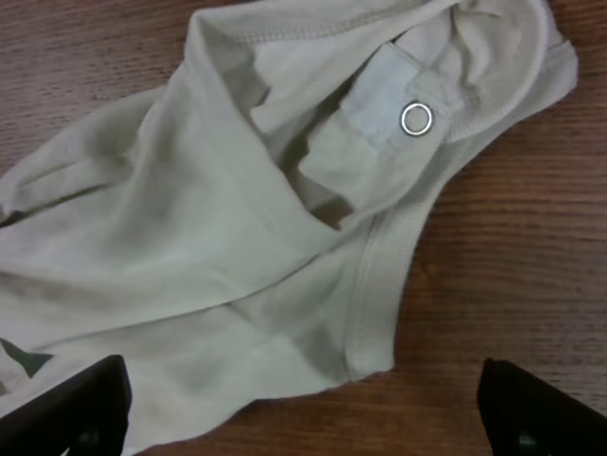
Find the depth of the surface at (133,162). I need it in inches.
6 inches

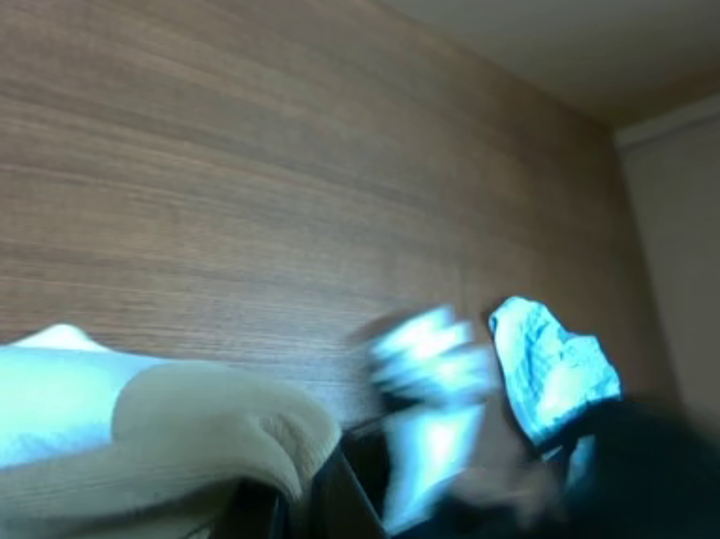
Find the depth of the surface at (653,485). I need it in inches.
8 inches

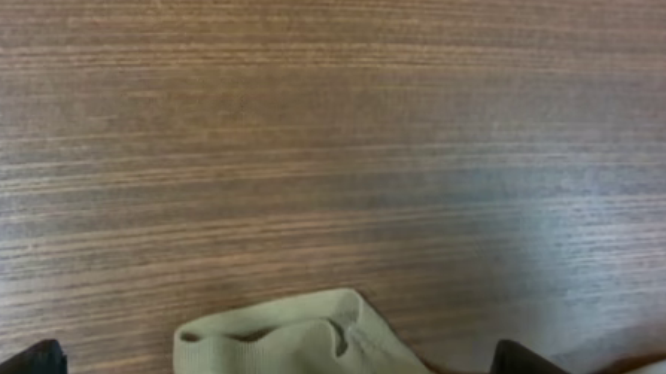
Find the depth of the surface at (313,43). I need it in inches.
7 inches

